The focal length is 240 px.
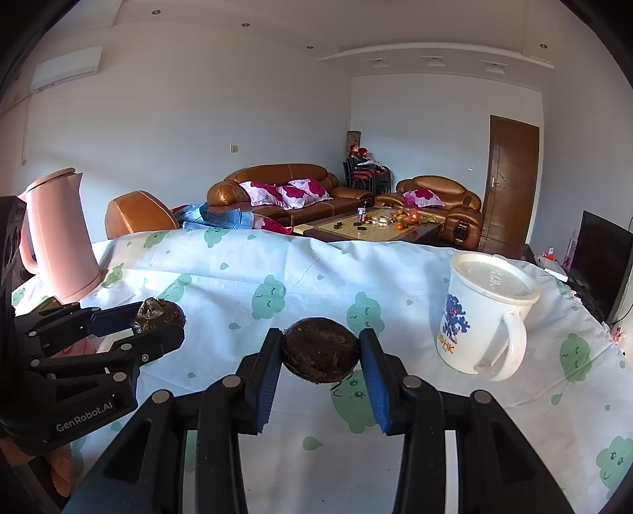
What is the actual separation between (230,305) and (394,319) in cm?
20.0

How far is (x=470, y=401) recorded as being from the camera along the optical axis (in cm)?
6.3

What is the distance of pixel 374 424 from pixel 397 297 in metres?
0.16

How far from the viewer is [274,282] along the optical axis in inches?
12.48

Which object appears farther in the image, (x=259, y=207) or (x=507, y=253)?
(x=507, y=253)

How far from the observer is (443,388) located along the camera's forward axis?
7.11 inches

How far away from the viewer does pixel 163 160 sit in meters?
1.95

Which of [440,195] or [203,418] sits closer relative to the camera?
[203,418]

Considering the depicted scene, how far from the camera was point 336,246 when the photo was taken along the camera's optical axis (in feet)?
1.10

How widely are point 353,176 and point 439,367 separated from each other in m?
4.03

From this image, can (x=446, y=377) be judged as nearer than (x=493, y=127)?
Yes

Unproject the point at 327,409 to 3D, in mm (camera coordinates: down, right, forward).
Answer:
(106, 6, 167)

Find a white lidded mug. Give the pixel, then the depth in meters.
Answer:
[487,316], 0.160 meters

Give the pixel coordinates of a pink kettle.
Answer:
[59,237]

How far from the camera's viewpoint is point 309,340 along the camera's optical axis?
112mm

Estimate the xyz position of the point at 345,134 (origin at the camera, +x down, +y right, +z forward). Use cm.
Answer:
(-259.7, 48.3, 402.5)

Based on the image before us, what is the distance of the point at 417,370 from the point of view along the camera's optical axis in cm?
20.4

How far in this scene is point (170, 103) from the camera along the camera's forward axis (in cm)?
172.5

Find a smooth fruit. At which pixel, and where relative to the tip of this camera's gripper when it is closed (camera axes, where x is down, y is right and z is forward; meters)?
(321, 350), offset (-0.001, 0.000, -0.022)

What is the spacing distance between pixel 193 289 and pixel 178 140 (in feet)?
8.43
